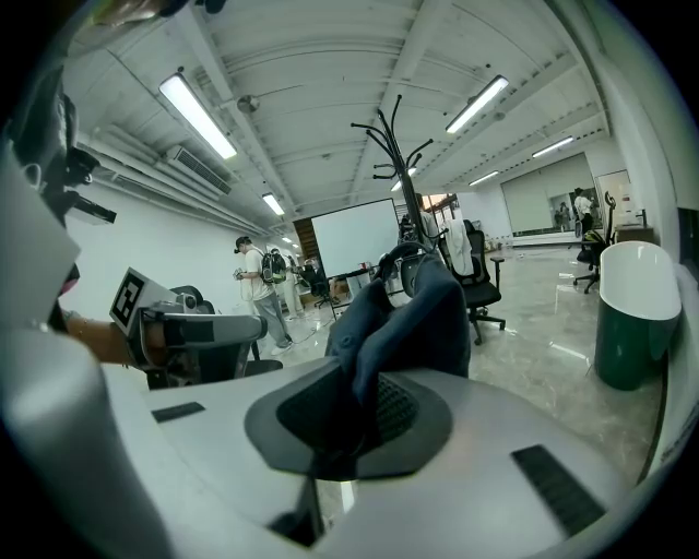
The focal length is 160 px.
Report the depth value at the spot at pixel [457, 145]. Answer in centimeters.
258.4cm.
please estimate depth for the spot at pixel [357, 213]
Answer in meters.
2.248m from the camera.
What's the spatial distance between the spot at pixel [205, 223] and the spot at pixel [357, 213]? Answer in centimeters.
About 314.7cm.
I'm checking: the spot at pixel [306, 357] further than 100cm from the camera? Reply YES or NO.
YES
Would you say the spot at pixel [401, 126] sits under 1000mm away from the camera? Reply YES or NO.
NO
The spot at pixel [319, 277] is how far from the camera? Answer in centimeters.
Estimated at 446.5cm.
